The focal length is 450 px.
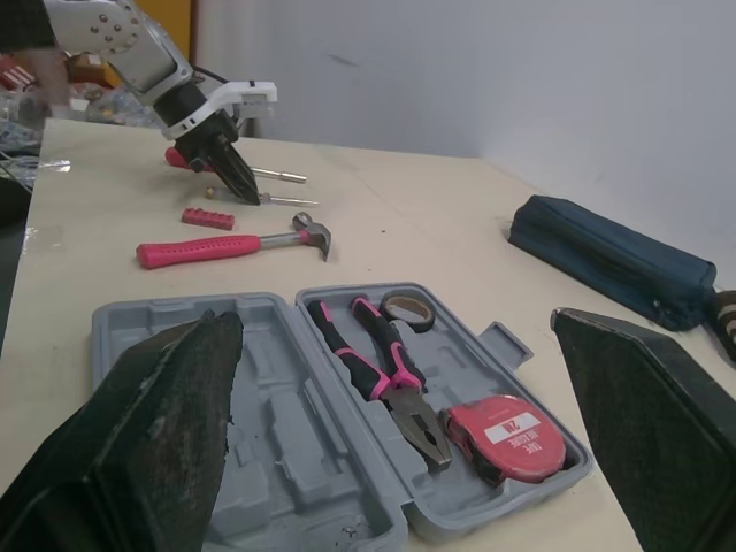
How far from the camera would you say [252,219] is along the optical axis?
1.525ft

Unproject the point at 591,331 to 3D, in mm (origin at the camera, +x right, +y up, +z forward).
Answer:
(43, -10, 85)

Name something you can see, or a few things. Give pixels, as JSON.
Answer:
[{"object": "red screwdriver", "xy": [182, 158]}]

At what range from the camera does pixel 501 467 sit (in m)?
0.23

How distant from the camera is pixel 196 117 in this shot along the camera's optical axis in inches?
16.96

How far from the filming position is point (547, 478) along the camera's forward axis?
23.4 centimetres

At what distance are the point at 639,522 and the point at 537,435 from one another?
19.5cm

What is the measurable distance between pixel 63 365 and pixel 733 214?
77.8 cm

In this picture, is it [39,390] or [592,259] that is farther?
[592,259]

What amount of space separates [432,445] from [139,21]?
0.41 m

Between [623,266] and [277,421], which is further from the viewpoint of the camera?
[623,266]

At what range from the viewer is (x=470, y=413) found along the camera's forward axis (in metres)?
0.26

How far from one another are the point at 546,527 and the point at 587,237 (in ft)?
1.33

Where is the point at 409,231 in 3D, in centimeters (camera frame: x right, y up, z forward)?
(5.1, 5.7, 54.0)

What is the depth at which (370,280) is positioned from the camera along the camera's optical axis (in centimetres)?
41.5

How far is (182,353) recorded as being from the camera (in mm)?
72

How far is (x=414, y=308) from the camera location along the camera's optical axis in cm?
36.4

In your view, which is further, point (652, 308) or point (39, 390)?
point (652, 308)
